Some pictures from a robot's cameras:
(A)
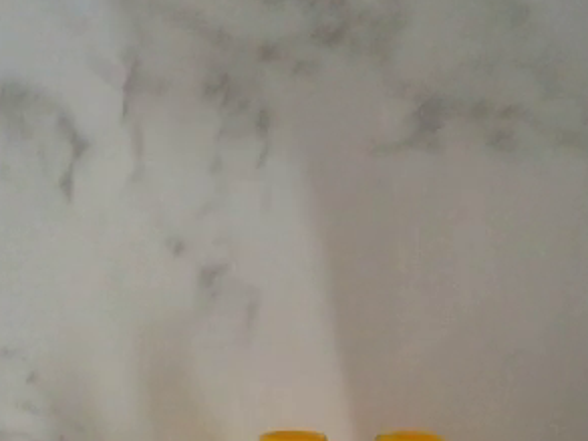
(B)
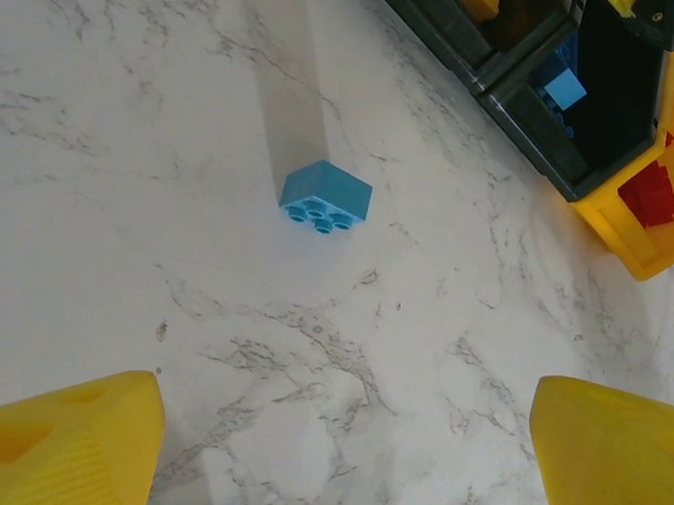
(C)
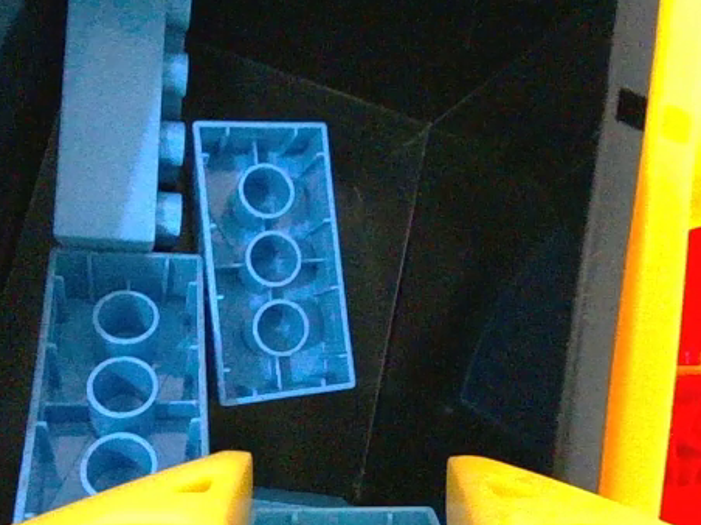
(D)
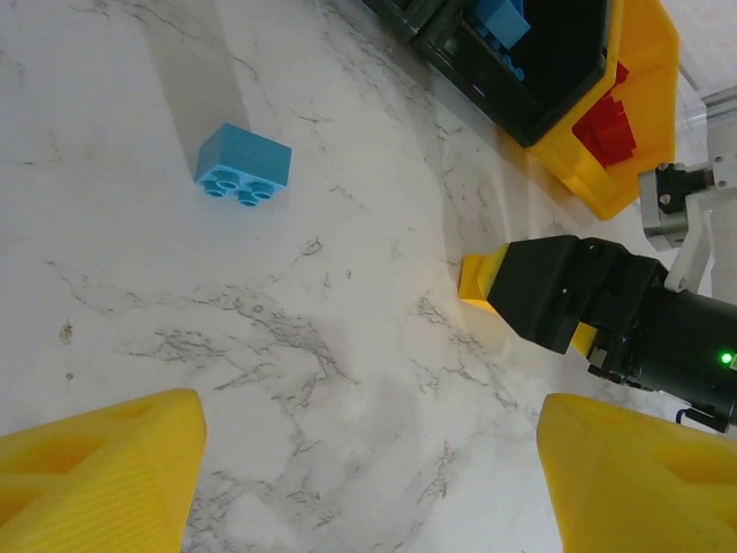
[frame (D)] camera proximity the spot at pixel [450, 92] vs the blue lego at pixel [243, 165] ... The blue lego at pixel [243, 165]
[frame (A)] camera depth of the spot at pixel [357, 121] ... 0.144 m
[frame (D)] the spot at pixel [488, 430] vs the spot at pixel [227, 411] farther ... The spot at pixel [488, 430]
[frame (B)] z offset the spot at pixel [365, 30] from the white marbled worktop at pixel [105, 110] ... 0.092 m
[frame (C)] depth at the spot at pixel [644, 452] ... 0.100 m
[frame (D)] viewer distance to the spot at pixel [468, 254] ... 0.317 m
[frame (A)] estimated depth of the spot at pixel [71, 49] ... 0.146 m
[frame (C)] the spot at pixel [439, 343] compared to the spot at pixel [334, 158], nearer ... The spot at pixel [439, 343]
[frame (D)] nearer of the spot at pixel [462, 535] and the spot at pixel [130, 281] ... The spot at pixel [130, 281]
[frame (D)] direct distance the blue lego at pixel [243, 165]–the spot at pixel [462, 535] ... 0.261 m
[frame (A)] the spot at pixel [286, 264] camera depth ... 0.141 m
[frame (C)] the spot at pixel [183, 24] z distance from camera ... 0.136 m
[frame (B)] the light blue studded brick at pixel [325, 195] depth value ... 0.225 m
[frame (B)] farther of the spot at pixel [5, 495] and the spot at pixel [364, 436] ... The spot at pixel [364, 436]
